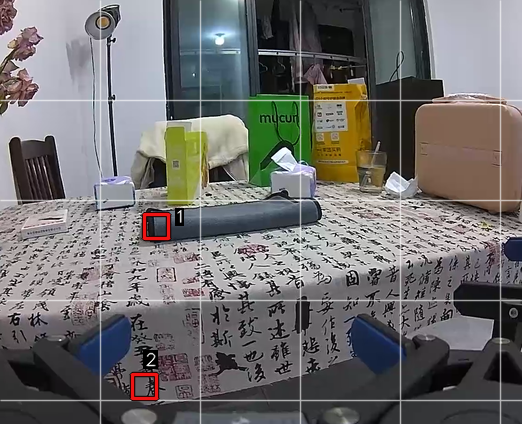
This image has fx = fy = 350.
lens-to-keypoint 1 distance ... 20.1 inches
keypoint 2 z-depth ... 13.2 inches
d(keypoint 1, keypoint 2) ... 9.8 inches
